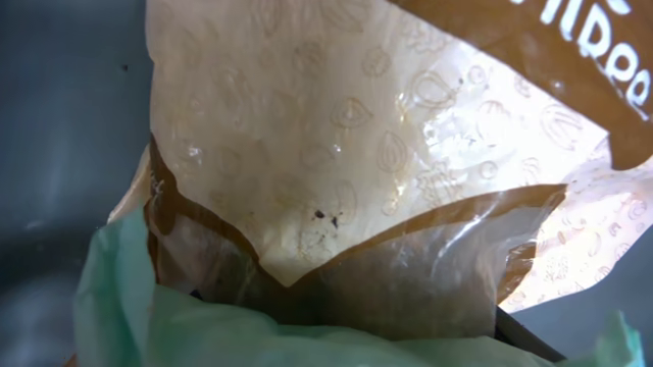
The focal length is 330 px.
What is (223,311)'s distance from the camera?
6.7 cm

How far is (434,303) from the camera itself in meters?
0.069

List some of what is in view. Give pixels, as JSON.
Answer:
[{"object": "brown packet", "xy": [387, 152]}]

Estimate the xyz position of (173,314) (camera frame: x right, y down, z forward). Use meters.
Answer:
(-0.031, 0.026, 0.066)

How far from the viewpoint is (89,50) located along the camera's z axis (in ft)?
0.266

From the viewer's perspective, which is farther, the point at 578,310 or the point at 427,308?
the point at 578,310

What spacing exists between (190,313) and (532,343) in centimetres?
6.7

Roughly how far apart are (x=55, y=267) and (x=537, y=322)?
17.9 centimetres

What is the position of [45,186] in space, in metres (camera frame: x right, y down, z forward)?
(-0.075, 0.000, 0.087)

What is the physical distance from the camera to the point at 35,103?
0.080 metres

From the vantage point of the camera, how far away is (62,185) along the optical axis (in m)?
0.089

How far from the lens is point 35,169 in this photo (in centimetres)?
8.5

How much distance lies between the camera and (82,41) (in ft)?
0.263

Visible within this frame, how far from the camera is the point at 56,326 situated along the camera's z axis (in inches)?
3.90

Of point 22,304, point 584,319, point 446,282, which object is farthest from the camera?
point 584,319

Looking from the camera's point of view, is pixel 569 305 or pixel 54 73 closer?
pixel 54 73

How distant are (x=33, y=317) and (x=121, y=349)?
0.203ft

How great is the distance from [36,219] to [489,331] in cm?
11.6
